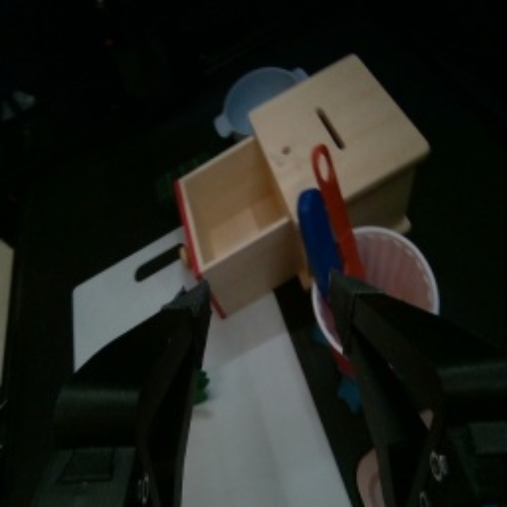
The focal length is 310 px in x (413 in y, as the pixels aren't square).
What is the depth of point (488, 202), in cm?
40.2
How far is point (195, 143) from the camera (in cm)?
59.4
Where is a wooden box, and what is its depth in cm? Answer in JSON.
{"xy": [238, 210], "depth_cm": 46.6}
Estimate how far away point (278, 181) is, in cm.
34.3
